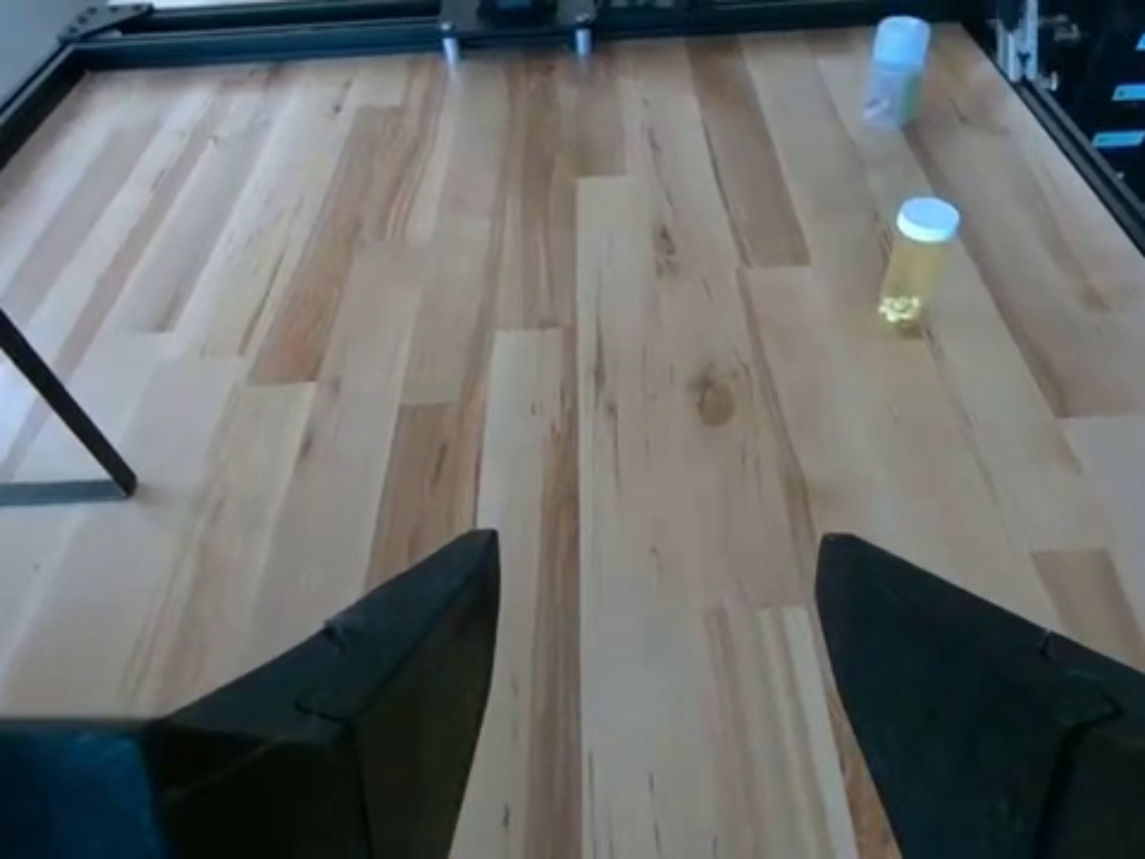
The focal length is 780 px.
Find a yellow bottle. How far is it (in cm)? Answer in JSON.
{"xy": [929, 218], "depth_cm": 35.8}
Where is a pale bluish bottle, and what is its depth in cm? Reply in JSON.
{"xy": [898, 48], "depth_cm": 48.8}
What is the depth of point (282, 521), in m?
0.339
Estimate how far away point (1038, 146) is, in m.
0.505
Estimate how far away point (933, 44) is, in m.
0.607
